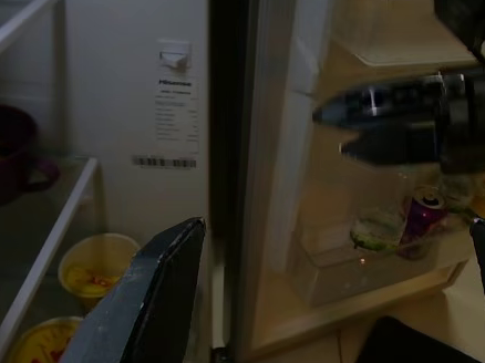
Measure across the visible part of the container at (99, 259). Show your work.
Real size: about 9.0 cm
Edges: (68, 291), (123, 236)
Size in the image = sqrt((123 - 68)^2 + (291 - 236)^2) = 78 px
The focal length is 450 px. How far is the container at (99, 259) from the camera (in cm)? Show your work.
Distance = focal length * real size / size in the image = 450 * 9.0 / 78 = 51.9 cm
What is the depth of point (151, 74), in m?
0.426
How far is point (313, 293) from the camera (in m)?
0.609
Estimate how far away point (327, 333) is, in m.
0.918
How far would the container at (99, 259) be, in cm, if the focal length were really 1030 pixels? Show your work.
Distance = focal length * real size / size in the image = 1030 * 9.0 / 78 = 118.8 cm
